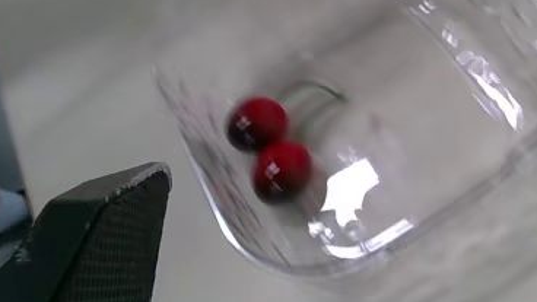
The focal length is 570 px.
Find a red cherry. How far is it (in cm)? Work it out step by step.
Position in the image: (282, 165)
Edge pixels: (283, 142), (283, 200)
Span in the image = 200 - 142 = 58 px
Physical span: about 2.7 cm
Distance = focal length * physical span / span in the image = 570 * 2.7 / 58 = 26.5 cm
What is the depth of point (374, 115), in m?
0.29
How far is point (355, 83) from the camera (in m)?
0.30
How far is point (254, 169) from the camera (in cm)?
26.8
